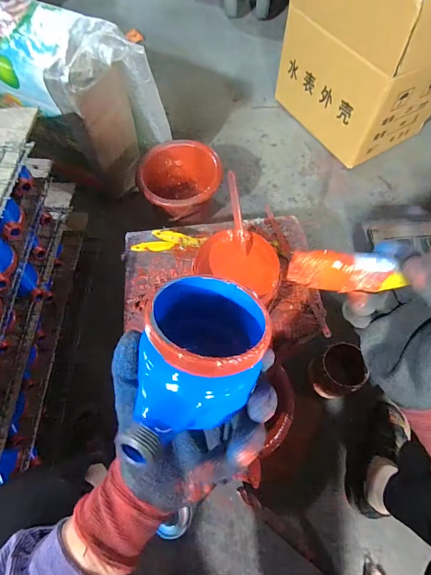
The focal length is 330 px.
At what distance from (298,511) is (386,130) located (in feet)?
3.206

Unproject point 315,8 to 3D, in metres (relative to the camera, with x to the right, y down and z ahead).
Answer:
(0.249, -0.693, 0.813)

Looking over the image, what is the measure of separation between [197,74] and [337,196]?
28.39 inches

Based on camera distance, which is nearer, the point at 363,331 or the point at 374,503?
the point at 363,331

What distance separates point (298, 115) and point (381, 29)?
384mm

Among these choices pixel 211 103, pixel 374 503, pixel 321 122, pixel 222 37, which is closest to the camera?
pixel 374 503

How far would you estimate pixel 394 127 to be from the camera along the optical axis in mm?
928

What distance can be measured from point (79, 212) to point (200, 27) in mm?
1139

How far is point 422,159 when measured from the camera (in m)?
1.083

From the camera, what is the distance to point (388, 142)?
97.6 centimetres

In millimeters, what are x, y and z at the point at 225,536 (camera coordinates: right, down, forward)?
(19, 474, 622)

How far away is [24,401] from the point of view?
60.9 centimetres

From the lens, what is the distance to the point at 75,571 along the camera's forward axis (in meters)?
0.222

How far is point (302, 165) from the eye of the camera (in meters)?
1.023

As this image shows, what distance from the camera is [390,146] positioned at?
99.7 cm

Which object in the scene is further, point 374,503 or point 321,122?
point 321,122

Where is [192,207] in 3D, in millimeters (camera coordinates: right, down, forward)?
(-56, -195, 797)

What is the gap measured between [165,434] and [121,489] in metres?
0.072

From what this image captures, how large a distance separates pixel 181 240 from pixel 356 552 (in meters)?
0.689

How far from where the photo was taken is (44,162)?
28.07 inches

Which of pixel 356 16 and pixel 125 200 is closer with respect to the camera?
pixel 356 16

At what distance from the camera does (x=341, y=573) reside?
60.4 centimetres

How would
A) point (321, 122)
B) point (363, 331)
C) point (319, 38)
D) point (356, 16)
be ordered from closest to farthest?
point (363, 331)
point (356, 16)
point (319, 38)
point (321, 122)
